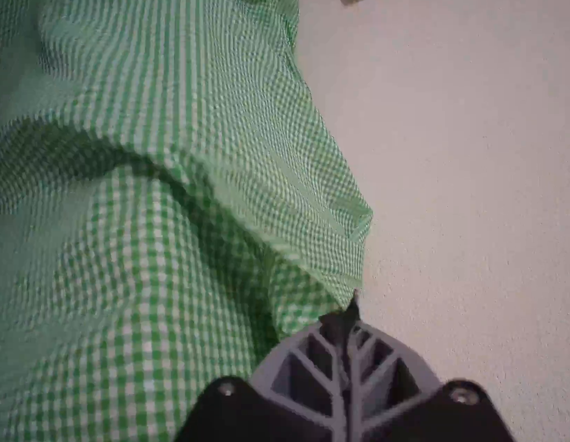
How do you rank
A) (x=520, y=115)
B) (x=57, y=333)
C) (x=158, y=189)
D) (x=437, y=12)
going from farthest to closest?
(x=437, y=12)
(x=520, y=115)
(x=158, y=189)
(x=57, y=333)

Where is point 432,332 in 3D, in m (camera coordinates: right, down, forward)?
(0.166, 0.127, 0.360)

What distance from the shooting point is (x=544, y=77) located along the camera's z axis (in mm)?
380

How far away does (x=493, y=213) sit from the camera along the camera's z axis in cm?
36.6

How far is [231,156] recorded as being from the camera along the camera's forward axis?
0.623 feet

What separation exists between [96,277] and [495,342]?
36.9cm

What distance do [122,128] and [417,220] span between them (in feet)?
1.16

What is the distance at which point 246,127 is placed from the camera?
0.23m

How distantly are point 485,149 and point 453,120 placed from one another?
0.06m

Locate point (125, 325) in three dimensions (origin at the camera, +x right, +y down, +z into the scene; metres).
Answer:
(-0.058, 0.037, 0.123)

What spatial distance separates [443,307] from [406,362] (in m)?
0.32

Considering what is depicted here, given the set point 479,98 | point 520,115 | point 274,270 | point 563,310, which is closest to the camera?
point 274,270

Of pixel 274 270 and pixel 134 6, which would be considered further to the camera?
pixel 134 6

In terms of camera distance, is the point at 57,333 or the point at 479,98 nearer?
the point at 57,333

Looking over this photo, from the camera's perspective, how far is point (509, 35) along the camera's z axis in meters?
0.42

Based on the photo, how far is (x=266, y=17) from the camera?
44.9 centimetres

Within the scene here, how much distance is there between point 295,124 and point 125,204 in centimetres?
21.6

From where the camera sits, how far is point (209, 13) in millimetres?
234

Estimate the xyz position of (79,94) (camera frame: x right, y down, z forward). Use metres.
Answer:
(-0.105, -0.063, 0.171)

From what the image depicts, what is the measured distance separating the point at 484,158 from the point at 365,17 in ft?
1.17

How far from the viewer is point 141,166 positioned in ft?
0.52

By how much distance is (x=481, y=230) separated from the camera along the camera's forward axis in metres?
0.37

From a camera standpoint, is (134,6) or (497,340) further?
(497,340)
